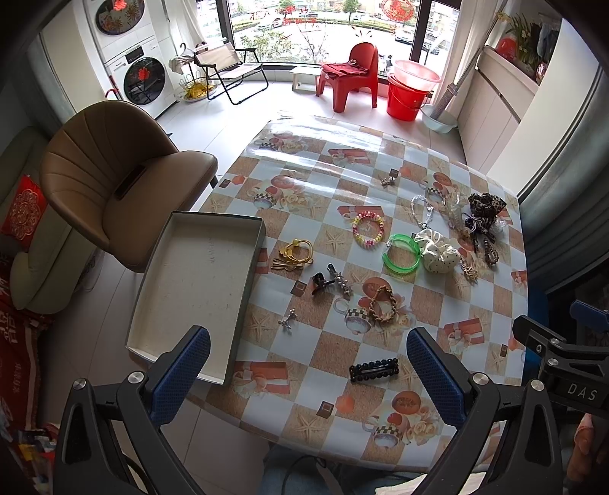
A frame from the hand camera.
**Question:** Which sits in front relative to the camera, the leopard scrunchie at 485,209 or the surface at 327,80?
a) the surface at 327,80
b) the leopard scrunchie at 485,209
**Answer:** b

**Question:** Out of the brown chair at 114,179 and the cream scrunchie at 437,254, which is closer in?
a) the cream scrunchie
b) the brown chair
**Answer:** a

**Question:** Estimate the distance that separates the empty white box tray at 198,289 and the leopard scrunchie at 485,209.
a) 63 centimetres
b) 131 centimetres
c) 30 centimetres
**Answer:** a

